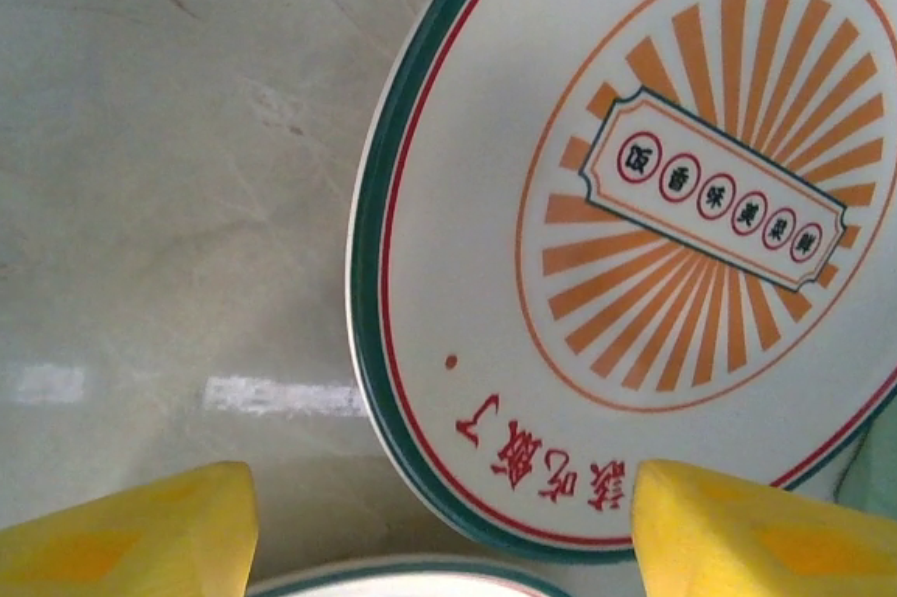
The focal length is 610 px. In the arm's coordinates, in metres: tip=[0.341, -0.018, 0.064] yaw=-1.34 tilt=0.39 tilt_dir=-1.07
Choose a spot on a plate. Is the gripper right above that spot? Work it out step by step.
Plate: pixel (650, 223)
Going straight down, the gripper lands at: (389, 399)
Gap right in the image ≈ 0.066 m
Gap up in the image ≈ 0.024 m
Image right, in the arm's axes = (cos(yaw), sin(yaw)) = (cos(-1.34), sin(-1.34)) = (0.229, -0.973)
Image up, in the arm's axes = (-sin(yaw), cos(yaw)) = (0.973, 0.229)
Move = gap right · image right + gap up · image up = 0.066 · (0.229, -0.973) + 0.024 · (0.973, 0.229) = (0.038, -0.059) m
Target = tip + move = (0.341, -0.018) + (0.038, -0.059) = (0.379, -0.077) m
Distance to move = √(0.038² + (-0.059)²) = 0.070 m
Lined up (within 0.02 m)? 0.070 ≥ 0.02, so no
